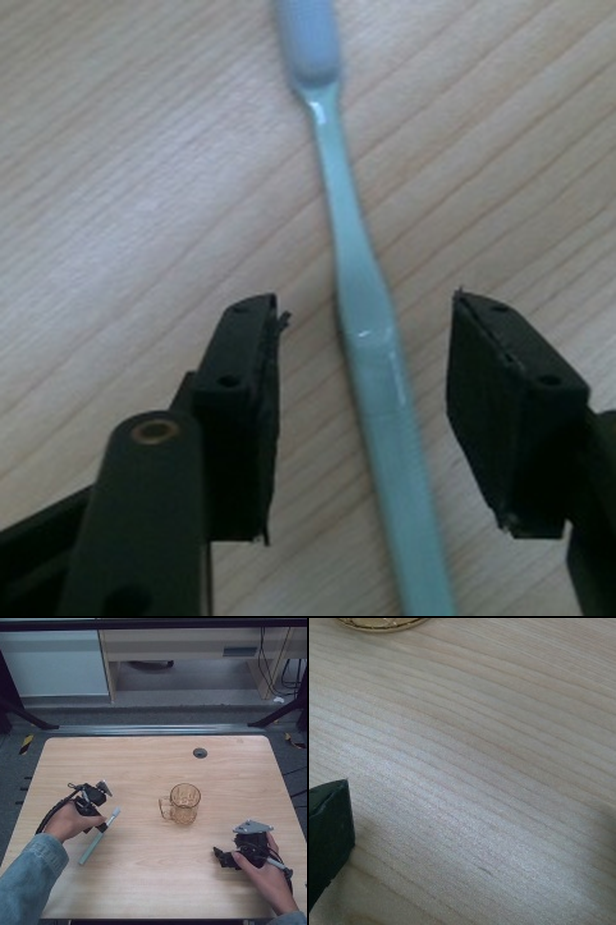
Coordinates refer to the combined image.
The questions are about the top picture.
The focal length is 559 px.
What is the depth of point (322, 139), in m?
0.12
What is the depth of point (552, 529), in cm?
7.8
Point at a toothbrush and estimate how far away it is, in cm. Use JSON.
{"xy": [368, 348], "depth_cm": 13.0}
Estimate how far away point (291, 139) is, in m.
0.13
